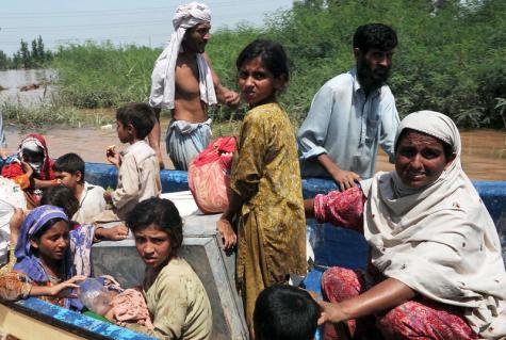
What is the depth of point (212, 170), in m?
2.955
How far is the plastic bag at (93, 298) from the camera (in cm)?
275.2
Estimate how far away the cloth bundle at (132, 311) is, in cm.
248.2
